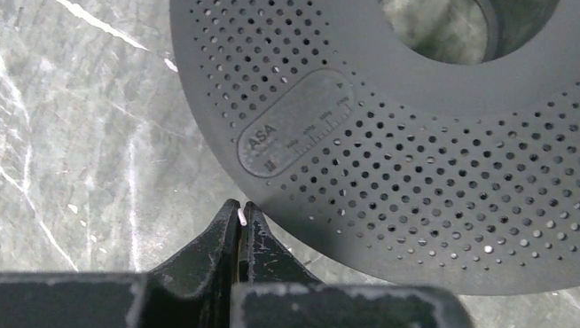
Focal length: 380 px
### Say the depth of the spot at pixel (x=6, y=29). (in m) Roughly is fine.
It's roughly 0.22 metres from the lens.

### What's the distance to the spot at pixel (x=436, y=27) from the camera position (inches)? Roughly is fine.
Approximately 7 inches.

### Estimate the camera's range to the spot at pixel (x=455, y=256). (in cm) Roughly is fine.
I'd say 12 centimetres.

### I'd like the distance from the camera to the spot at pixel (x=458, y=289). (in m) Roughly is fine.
Its depth is about 0.12 metres.

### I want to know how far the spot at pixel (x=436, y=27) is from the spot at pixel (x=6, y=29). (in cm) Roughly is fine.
Close to 25 centimetres.

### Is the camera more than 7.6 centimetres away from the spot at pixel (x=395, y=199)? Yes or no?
Yes

